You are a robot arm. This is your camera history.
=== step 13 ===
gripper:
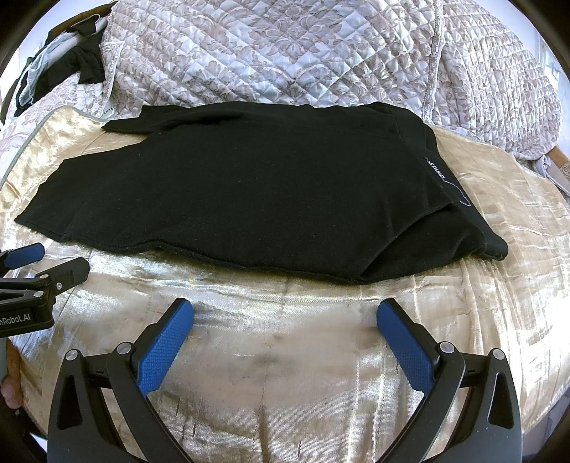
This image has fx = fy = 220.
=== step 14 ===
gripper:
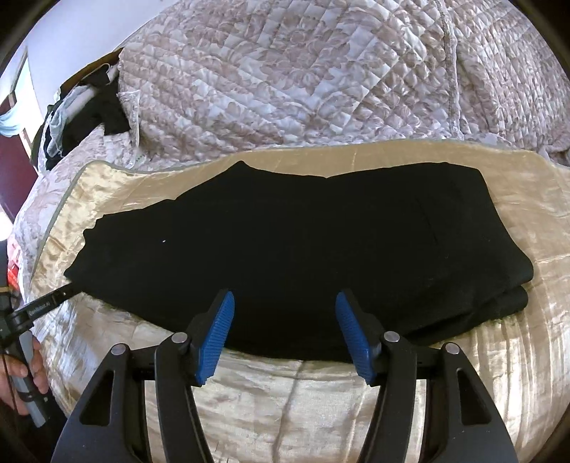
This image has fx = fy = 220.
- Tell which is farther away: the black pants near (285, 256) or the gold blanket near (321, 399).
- The black pants
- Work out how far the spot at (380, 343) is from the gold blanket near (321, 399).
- Approximately 0.068 m
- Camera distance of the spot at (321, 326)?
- Approximately 0.131 m
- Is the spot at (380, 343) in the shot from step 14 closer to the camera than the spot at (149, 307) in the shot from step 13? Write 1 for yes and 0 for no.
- 1
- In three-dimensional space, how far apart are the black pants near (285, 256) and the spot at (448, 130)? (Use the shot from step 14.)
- Approximately 0.450 m
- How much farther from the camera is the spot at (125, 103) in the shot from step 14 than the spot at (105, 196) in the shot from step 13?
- 0.250 m
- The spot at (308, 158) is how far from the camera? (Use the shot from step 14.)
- Approximately 0.307 m
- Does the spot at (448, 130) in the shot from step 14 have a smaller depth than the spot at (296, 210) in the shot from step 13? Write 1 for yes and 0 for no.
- 0
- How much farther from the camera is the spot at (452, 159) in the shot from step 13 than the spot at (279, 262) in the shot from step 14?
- 0.046 m
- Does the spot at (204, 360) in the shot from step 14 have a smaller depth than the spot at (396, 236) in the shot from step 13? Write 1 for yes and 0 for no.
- 1
